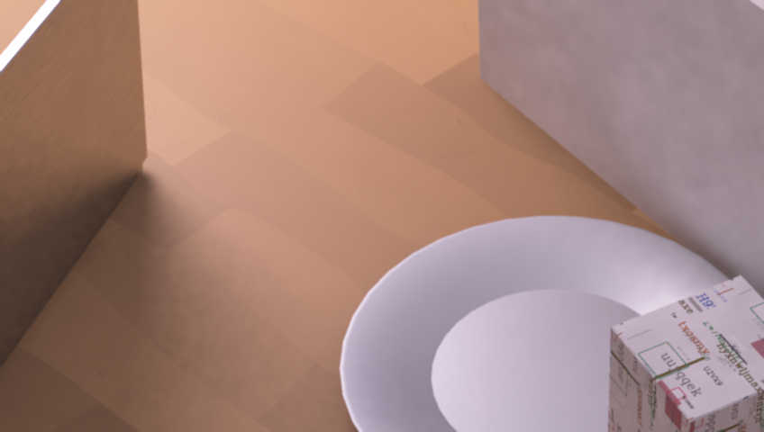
For point 345,59 and point 655,77, which is farther from the camera?
Point 345,59.

Find the depth of point 595,263. Measure in m.
1.34 m.

Based on this photo, what's the distance between point 475,343 and point 595,263? Measure in m.
0.10 m.

